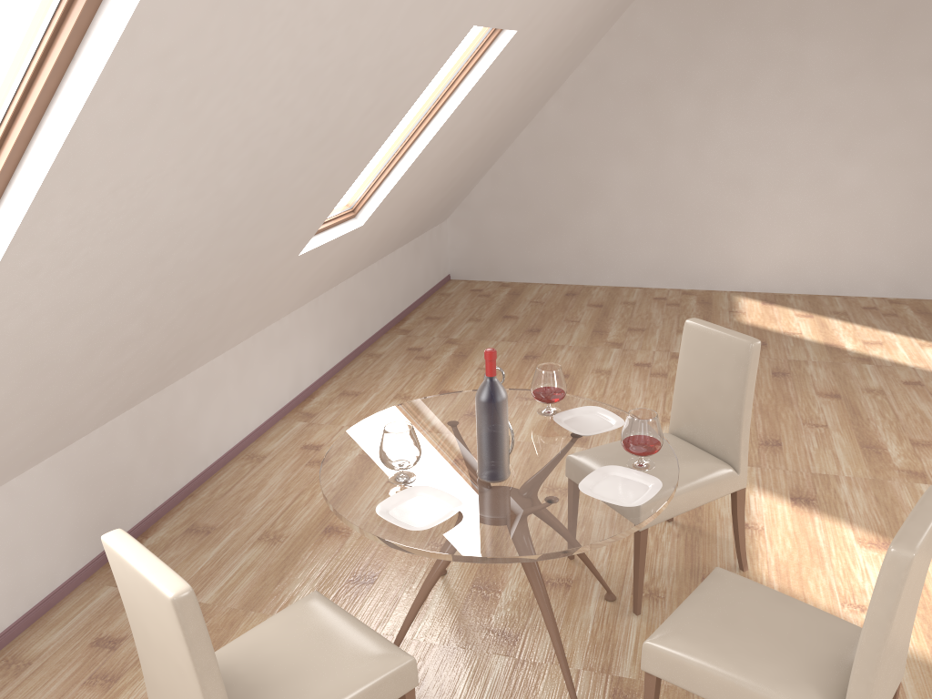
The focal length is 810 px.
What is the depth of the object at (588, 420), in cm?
294.8
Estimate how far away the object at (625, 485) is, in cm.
249.1
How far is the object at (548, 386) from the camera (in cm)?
304.7
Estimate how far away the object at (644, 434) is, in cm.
262.1
